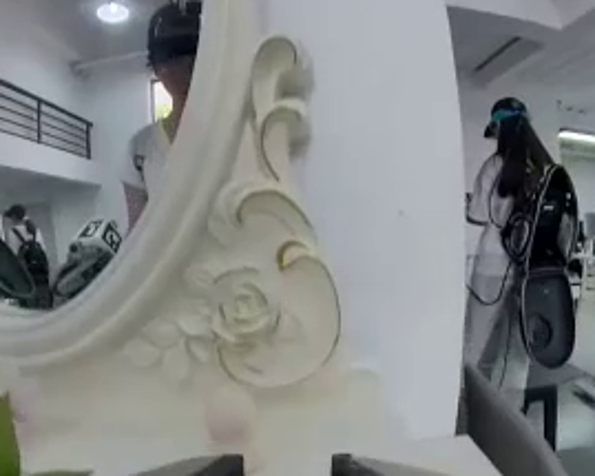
Is distance camera to the spot at pixel (295,125) smaller than 21 cm? (yes/no) no
i need the depth for the spot at pixel (257,7)
[centimeters] 28 cm
distance from camera to the spot at pixel (317,220) in centimeters? 33 cm
Say how far the spot at pixel (414,45) is from the spot at pixel (71,404). [centimeters] 51 cm
